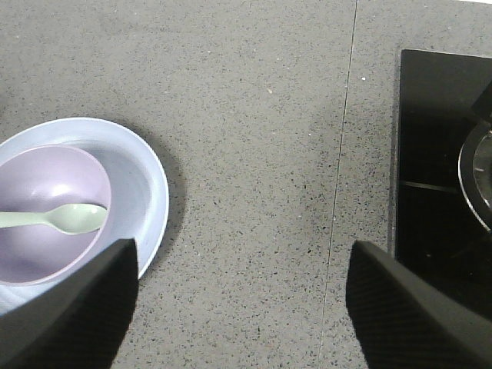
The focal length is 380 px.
**If the gripper pushed the black hob located at (442, 154) sideways away from itself, which way would the black hob located at (442, 154) slide, left or right, from the camera's view?
A. left B. right**
B. right

**If the plate located at (146, 184) were shoved to the left across the picture, would it head toward the middle or the edge?
A. the edge B. the middle**
A. the edge

